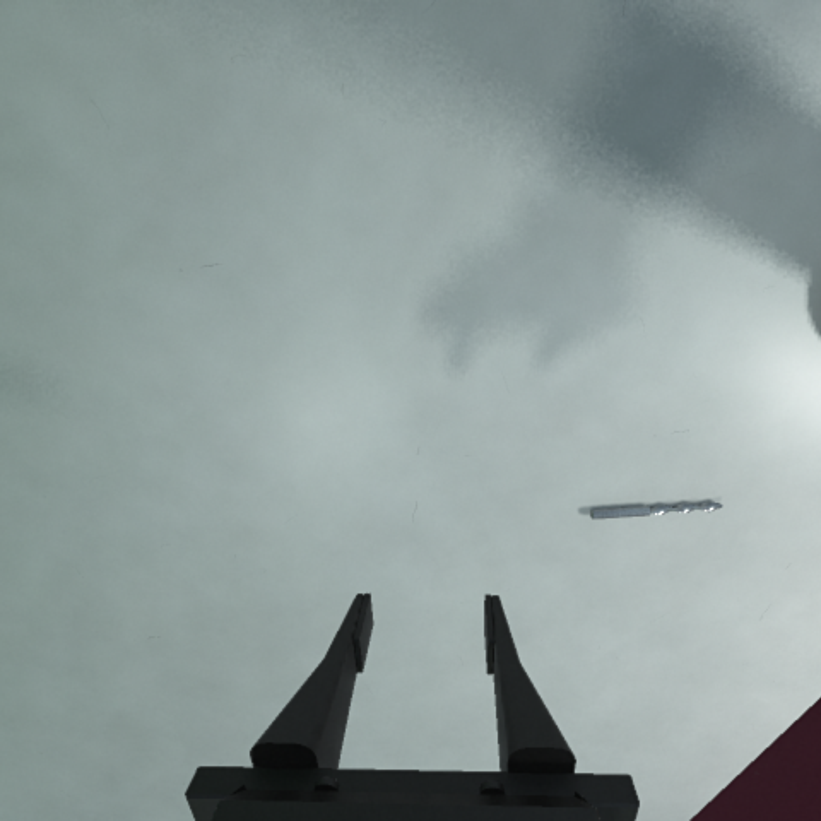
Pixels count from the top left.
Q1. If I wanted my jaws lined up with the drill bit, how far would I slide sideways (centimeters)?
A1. 12.8 centimeters right

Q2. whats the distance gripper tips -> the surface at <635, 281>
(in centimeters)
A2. roughly 17.8 centimeters

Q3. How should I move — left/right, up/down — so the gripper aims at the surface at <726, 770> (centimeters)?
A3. 25.2 centimeters right / 32.7 centimeters down

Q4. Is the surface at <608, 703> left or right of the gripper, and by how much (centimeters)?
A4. 13.1 centimeters right

